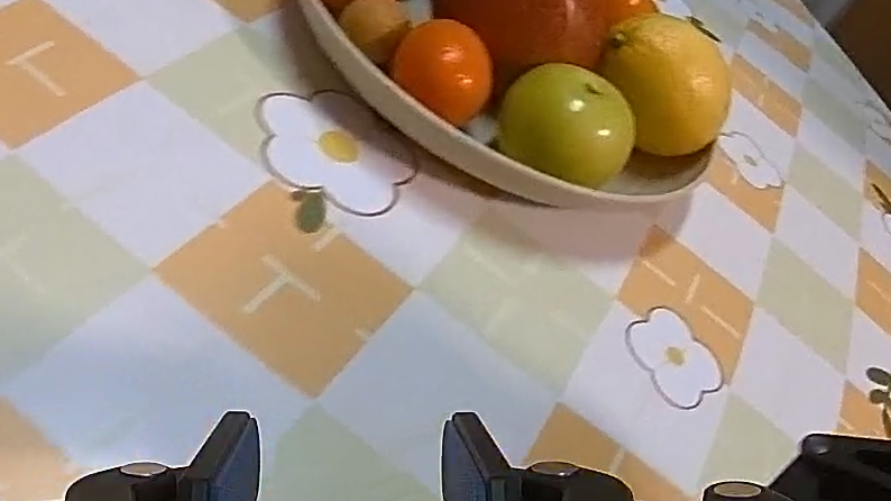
The real-world width of the apple at <562, 123> is close to 4.8 cm.
The lemon at <661, 62> lies at a distance from the apple at <562, 123> of about 6.4 cm.
